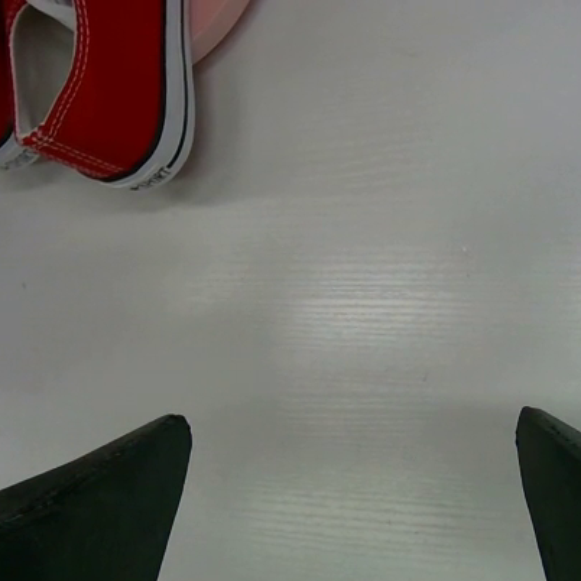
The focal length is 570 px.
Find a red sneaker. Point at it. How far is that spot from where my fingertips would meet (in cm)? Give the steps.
Where the fingertips would meet: at (351, 424), depth: about 14.9 cm
Red sneaker: at (103, 100), depth: about 24.5 cm
Forward = object depth - fingertip depth = 24.5 - 14.9 = 9.6 cm
Right of the fingertips: about -11.1 cm
Down from the fingertips: about -12.8 cm
Total distance = sqrt(forward^2 + right^2 + down^2) = sqrt(9.6^2 + (-11.1)^2 + (-12.8)^2) = 19.5 cm
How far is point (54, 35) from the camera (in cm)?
25.3
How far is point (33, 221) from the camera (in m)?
0.36
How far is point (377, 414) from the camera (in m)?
0.30
